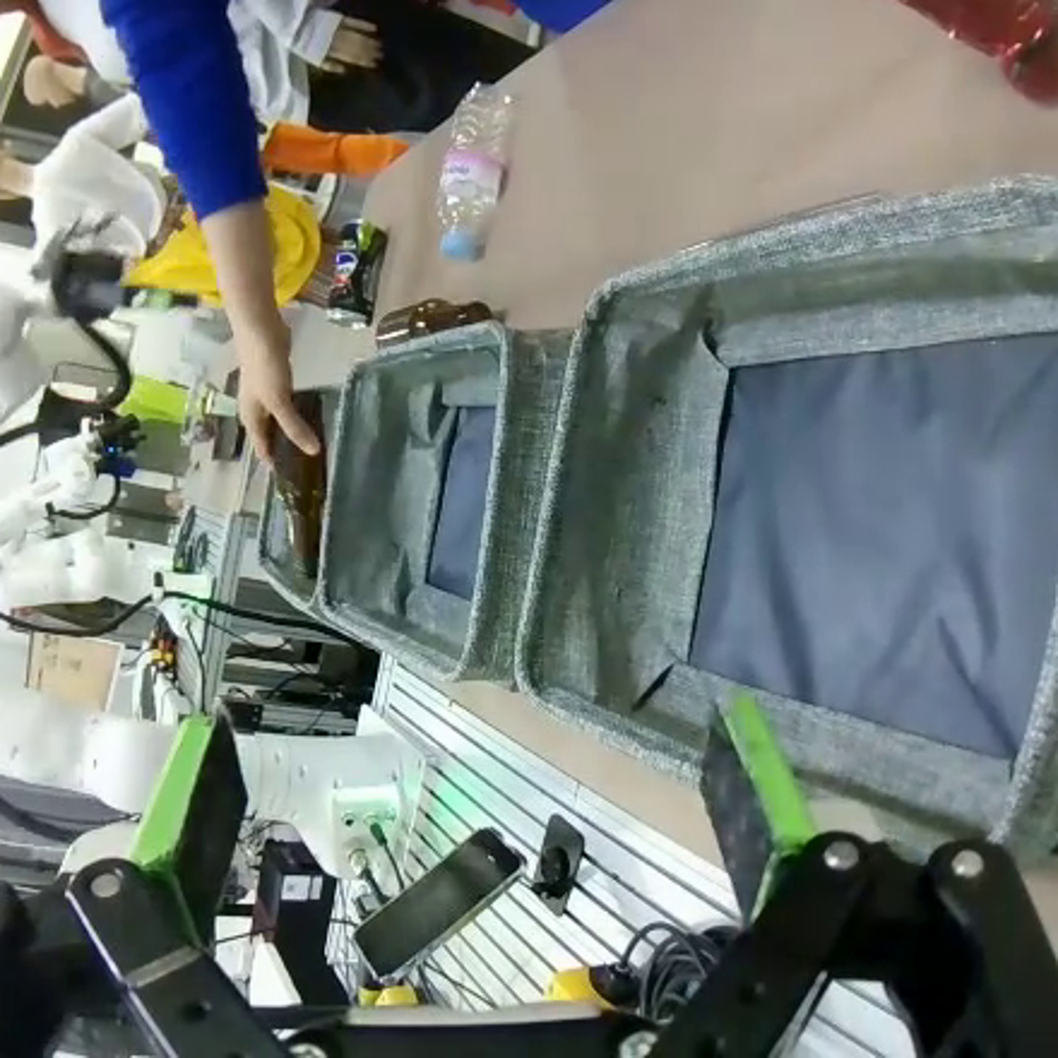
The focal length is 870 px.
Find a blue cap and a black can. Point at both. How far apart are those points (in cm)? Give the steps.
Blue cap: at (460, 246), depth ≈ 78.3 cm
Black can: at (364, 241), depth ≈ 105.3 cm
Difference in the image plane ≈ 14.5 cm
Depth difference = 105.3 − 78.3 = 27.0 cm
Total distance = √(difference in the image plane² + depth difference²) = √(14.5² + 27.0²) = 30.6 cm
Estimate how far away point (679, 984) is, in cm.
54.4
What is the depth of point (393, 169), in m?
1.103
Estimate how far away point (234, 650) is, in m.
2.651
